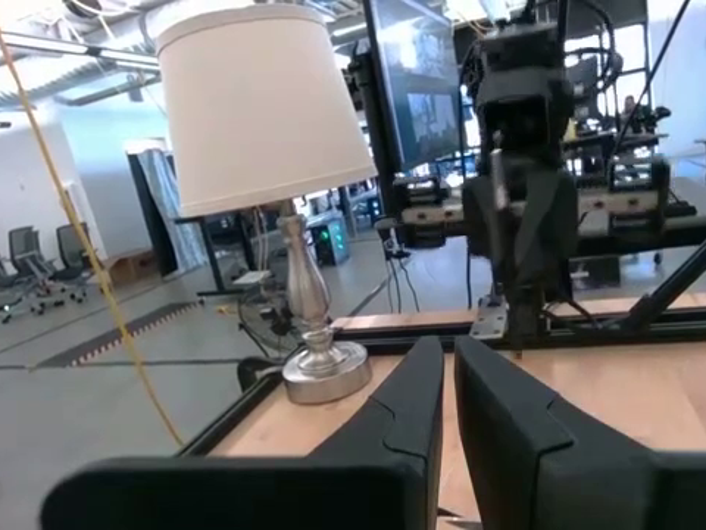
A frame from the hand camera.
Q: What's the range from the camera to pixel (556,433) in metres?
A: 0.059
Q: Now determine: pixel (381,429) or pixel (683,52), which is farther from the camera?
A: pixel (683,52)
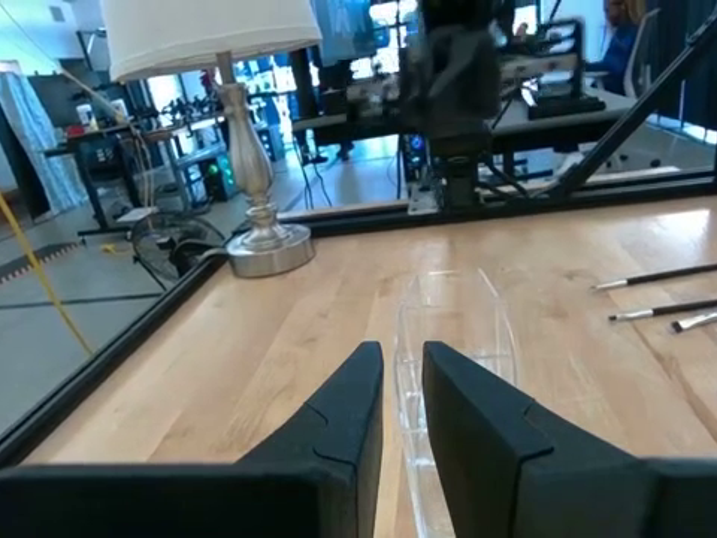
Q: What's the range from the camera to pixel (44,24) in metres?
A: 5.217
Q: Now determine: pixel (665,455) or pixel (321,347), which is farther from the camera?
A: pixel (321,347)
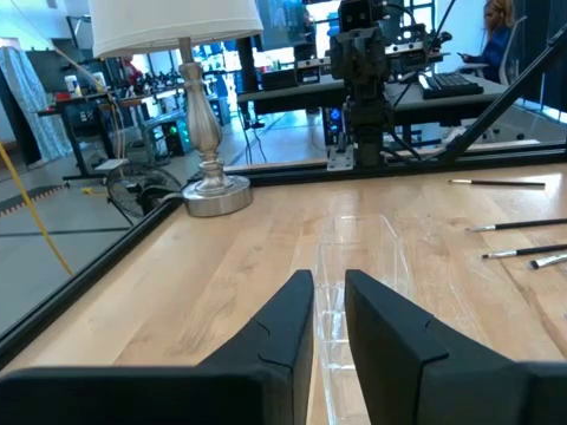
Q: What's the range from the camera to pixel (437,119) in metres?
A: 1.180
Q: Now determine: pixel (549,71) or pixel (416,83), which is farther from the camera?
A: pixel (416,83)
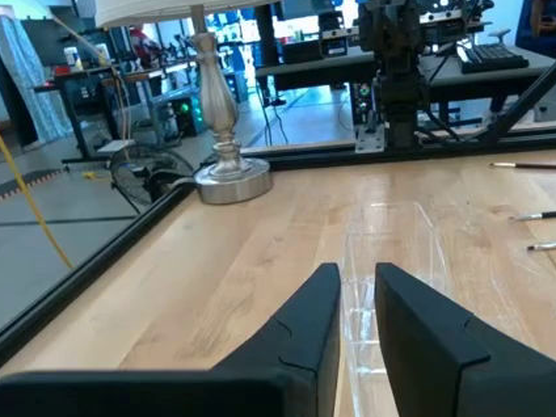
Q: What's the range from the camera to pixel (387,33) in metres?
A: 0.488
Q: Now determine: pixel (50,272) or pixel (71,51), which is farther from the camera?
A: pixel (71,51)
